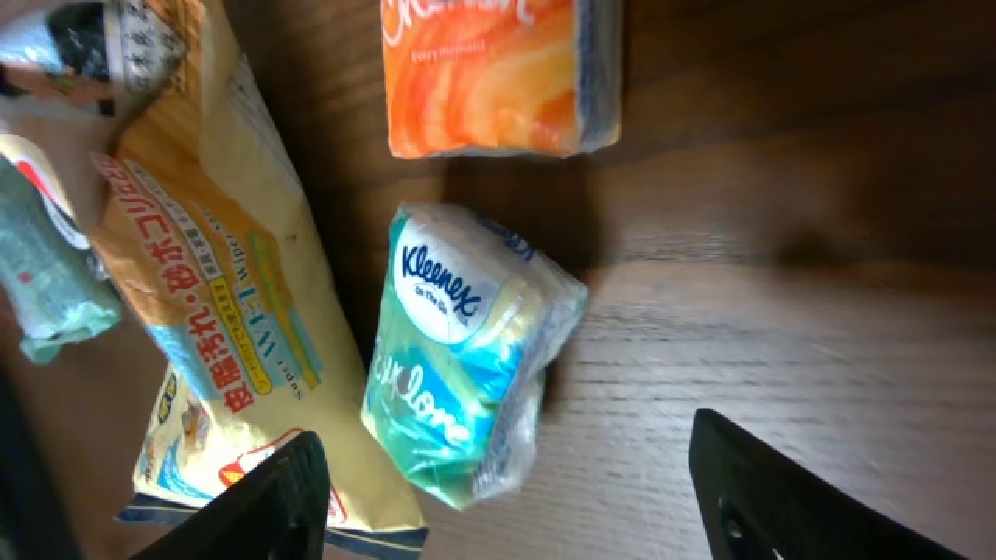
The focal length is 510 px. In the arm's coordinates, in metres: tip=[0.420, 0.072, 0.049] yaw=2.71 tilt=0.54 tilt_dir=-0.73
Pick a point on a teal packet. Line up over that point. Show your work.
Teal packet: pixel (483, 304)
Where the gripper would land: (597, 351)
Error right in the image ≈ -0.015 m
Error up in the image ≈ 0.022 m
Image right, in the arm's axes = (cos(yaw), sin(yaw)) = (cos(2.71), sin(2.71)) = (-0.908, 0.418)
Image up, in the arm's axes = (-sin(yaw), cos(yaw)) = (-0.418, -0.908)
Move = error right × image right + error up × image up = -0.015 × (-0.908, 0.418) + 0.022 × (-0.418, -0.908) = (0.004, -0.026) m
Goal = tip + move = (0.420, 0.072) + (0.004, -0.026) = (0.424, 0.046) m
Length of the move = √(0.004² + (-0.026)²) = 0.026 m
Lined up already (within 0.02 m)? 0.026 ≥ 0.02, so no
